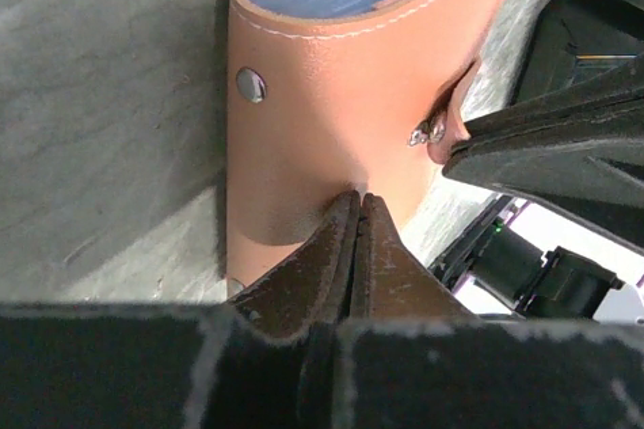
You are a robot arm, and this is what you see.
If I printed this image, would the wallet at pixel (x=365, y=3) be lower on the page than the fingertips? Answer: No.
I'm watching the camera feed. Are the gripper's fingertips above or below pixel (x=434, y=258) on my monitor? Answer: Above.
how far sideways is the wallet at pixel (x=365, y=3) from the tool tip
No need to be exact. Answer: 2 millimetres to the right.
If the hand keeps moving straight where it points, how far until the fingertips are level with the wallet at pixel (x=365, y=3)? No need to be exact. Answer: 11 millimetres.
